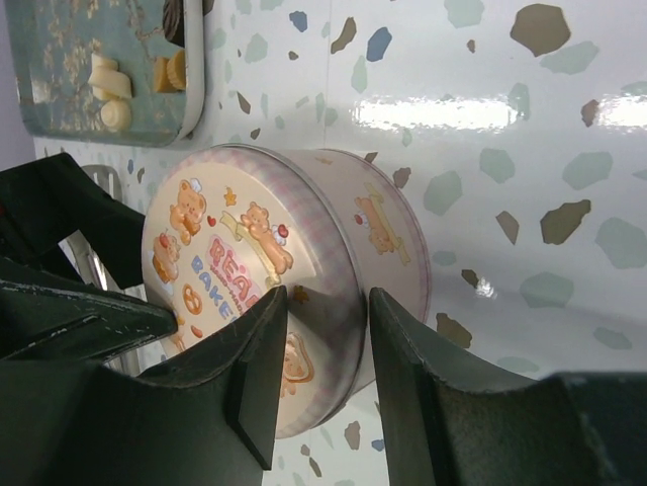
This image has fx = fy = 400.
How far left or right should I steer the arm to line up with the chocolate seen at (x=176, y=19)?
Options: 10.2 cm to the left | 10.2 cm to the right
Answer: 10.2 cm to the left
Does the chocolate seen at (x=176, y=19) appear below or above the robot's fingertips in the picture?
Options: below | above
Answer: above
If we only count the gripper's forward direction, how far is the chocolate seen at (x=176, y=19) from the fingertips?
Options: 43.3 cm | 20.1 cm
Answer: 20.1 cm
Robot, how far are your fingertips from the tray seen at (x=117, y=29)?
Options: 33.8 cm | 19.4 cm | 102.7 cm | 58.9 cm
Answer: 33.8 cm
